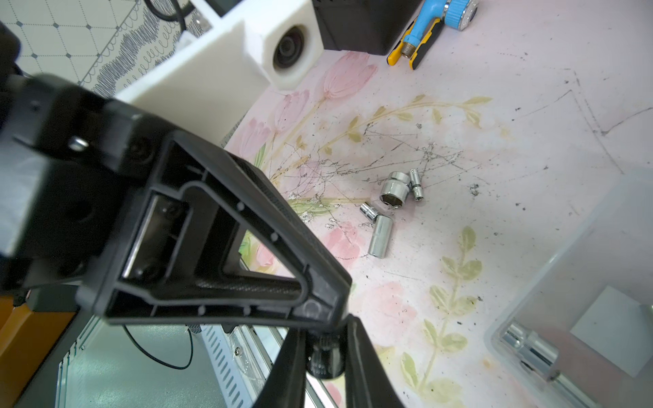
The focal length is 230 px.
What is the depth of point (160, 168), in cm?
7.7
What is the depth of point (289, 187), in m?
0.407
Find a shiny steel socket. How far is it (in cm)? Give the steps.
Pixel: (379, 241)
Endpoints: (376, 256), (385, 216)
Apparent size = √((385 − 376)² + (256 − 216)²) = 41 px
True size ≈ 4.7 cm
Distance = focal length × true size ÷ apparent size = 230 × 4.7 ÷ 41 = 26.4 cm
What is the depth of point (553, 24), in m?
0.270
